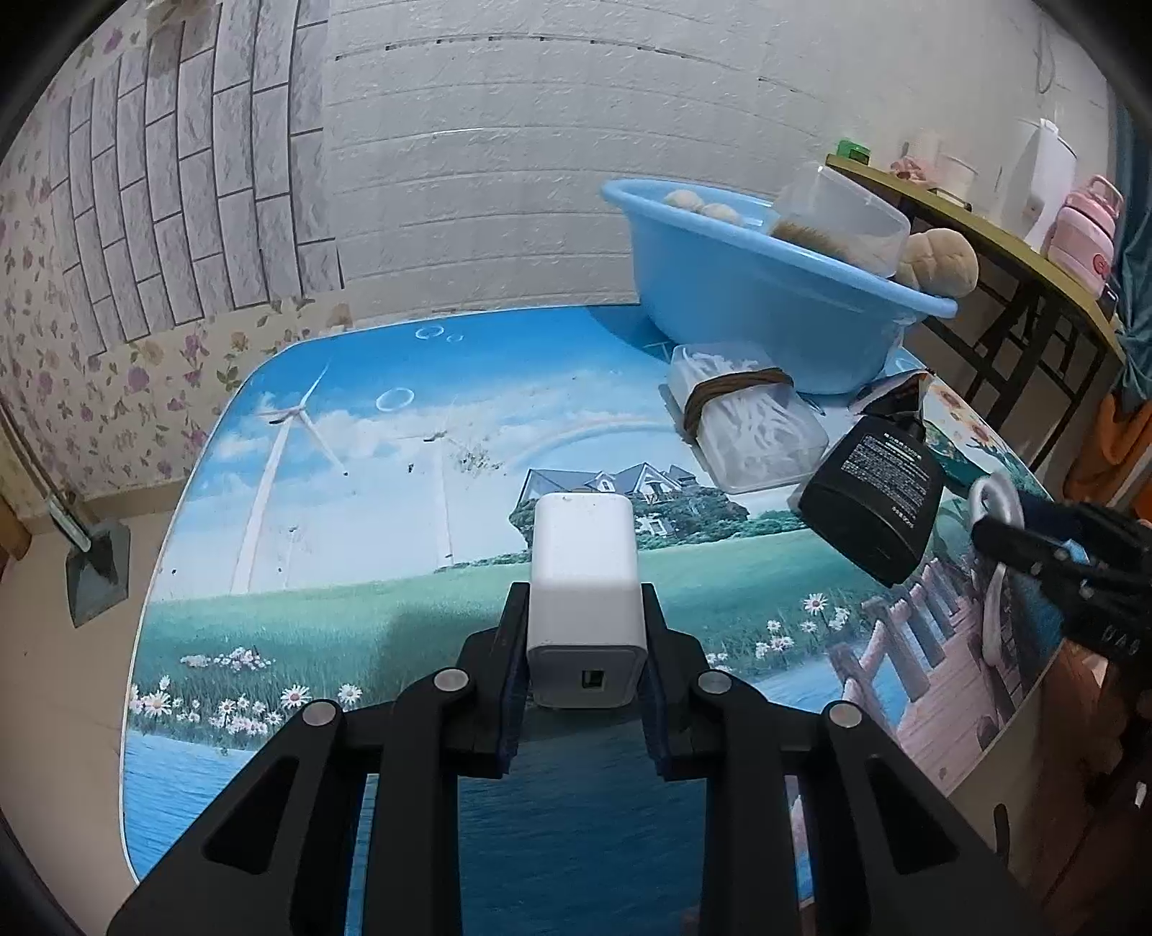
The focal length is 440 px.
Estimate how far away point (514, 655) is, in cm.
8.2
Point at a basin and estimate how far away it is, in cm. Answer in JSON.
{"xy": [749, 303], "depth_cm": 19.9}
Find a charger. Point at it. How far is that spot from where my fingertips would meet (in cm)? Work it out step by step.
Where the fingertips would meet: pixel (577, 597), depth ~ 13.1 cm
Charger: pixel (584, 577), depth ~ 9.6 cm
Ahead = object depth - fingertip depth = 9.6 - 13.1 = -3.5 cm
Right of the fingertips ~ 0.1 cm
Down from the fingertips ~ -1.4 cm
Straight-line distance = sqrt(ahead**2 + right**2 + down**2) = sqrt((-3.5)**2 + 0.1**2 + (-1.4)**2) = 3.8 cm
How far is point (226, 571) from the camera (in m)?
0.14
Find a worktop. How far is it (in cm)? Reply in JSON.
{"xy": [404, 447], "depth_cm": 19.2}
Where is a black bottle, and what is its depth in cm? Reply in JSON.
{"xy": [875, 490], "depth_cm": 15.3}
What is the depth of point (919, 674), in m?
0.12
